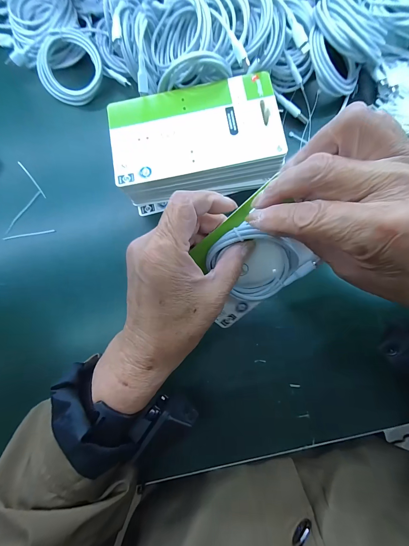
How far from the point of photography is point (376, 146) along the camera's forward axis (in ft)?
0.459

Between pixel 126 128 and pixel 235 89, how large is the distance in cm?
12.4

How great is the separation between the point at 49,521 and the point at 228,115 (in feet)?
1.255

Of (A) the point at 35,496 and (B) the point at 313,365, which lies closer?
(A) the point at 35,496

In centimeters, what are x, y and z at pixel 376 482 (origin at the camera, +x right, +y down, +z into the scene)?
(16.1, 19.6, 23.4)

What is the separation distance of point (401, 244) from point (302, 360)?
7.11 inches

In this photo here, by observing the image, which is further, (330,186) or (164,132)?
(164,132)

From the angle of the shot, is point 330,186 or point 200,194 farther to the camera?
point 200,194

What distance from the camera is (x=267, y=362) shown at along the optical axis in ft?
0.898

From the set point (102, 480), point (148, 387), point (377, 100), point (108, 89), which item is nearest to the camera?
point (148, 387)

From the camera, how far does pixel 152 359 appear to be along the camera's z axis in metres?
0.183

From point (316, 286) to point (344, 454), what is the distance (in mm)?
170

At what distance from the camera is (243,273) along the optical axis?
0.242 meters

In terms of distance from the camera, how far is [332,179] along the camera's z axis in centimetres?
14.0

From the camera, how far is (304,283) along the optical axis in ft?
0.922

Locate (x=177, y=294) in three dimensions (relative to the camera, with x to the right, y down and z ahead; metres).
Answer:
(-0.018, 0.015, 0.170)

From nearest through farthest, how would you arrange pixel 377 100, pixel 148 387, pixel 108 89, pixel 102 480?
pixel 148 387 < pixel 102 480 < pixel 377 100 < pixel 108 89

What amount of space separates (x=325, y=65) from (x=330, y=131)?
20.8 centimetres

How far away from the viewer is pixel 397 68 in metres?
0.299

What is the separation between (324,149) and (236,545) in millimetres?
303

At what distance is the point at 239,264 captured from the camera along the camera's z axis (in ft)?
0.675

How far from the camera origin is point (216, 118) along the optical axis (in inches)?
10.39

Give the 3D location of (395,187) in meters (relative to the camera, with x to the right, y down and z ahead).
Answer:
(0.099, -0.044, 0.129)
